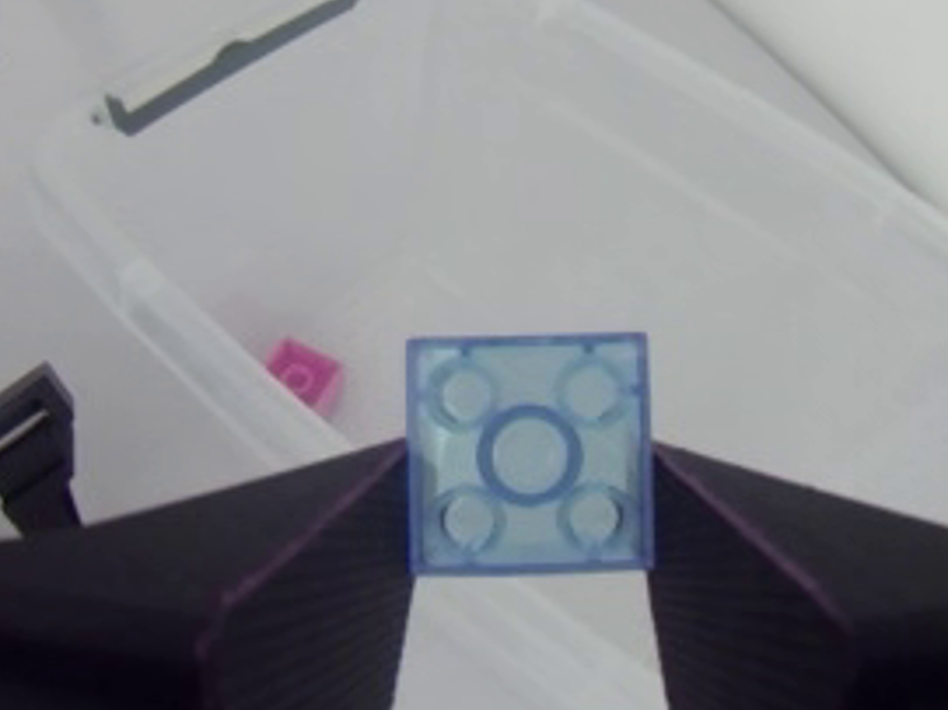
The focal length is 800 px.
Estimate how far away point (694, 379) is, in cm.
33.0
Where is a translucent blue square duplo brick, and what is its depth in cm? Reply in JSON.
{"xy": [529, 407], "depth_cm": 9.8}
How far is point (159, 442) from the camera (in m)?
0.33
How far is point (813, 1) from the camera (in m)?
0.56
